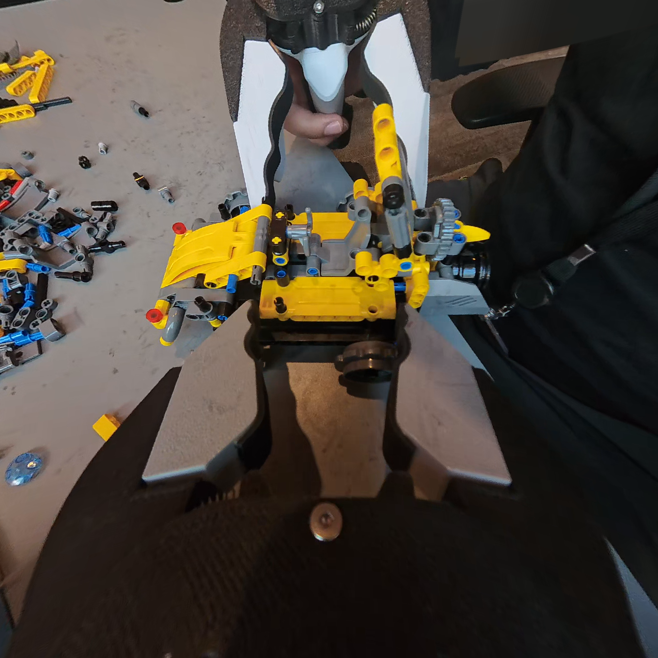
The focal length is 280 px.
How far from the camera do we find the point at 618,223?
169mm

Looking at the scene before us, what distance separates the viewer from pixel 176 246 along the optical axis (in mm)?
160

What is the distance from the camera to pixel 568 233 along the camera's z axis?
20.2 centimetres

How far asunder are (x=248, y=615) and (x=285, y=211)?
154mm

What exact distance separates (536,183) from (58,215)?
0.38 m

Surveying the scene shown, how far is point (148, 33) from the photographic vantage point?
352 mm

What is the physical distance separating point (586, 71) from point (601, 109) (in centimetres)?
3.0

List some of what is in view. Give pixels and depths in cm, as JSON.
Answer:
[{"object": "tabletop", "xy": [117, 355], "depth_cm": 17.7}, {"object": "yellow brick vehicle", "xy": [320, 270], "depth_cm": 14.6}]

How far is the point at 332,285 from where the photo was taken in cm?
14.4

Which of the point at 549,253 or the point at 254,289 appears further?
the point at 549,253

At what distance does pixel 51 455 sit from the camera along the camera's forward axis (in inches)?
6.05

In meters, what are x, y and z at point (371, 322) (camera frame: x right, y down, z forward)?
(0.022, -0.004, 0.145)

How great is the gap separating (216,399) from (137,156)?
11.52 inches

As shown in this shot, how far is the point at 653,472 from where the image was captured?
0.21m

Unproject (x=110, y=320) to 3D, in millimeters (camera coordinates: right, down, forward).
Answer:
(-148, -6, 188)

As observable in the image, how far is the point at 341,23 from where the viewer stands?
0.15 m

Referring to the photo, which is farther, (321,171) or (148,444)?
(321,171)

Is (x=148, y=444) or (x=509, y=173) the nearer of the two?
(x=148, y=444)
